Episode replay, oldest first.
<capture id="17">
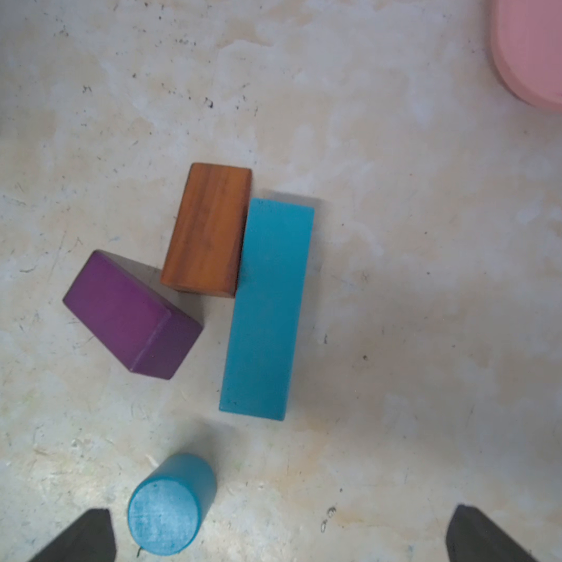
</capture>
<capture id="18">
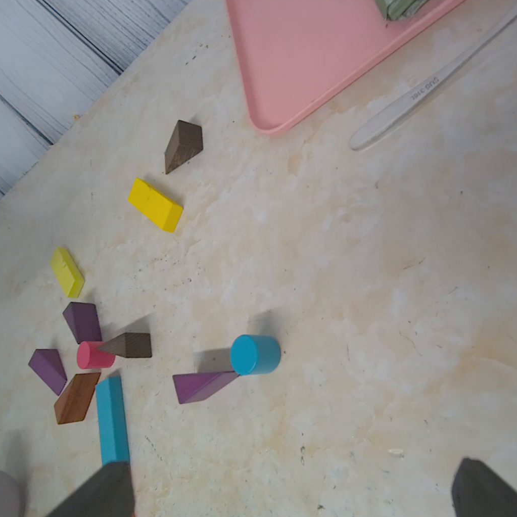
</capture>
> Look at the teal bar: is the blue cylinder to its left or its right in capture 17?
left
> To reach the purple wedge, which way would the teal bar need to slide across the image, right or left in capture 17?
left
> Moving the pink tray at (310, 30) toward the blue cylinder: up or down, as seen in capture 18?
down
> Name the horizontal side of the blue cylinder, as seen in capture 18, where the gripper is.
right
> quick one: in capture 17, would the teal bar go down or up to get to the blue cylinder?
down
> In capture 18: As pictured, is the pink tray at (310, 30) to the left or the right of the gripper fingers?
right
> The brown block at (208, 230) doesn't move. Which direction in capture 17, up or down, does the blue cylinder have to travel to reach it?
up
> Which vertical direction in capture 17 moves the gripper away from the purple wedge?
down
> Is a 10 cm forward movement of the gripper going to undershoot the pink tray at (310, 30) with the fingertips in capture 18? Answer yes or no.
yes
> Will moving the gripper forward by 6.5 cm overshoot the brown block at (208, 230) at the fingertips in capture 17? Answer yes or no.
no
